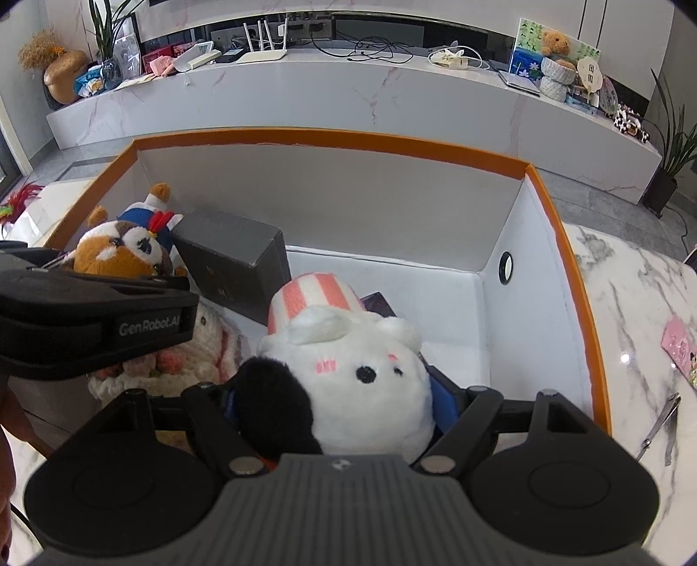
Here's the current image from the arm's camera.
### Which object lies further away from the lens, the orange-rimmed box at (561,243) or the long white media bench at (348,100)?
The long white media bench

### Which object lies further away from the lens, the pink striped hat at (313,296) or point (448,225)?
Point (448,225)

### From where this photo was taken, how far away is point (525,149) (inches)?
42.1 inches

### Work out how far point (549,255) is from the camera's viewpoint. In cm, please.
14.7 centimeters

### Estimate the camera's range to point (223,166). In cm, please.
21.2 centimeters

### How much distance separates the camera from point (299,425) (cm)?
9.1 centimeters

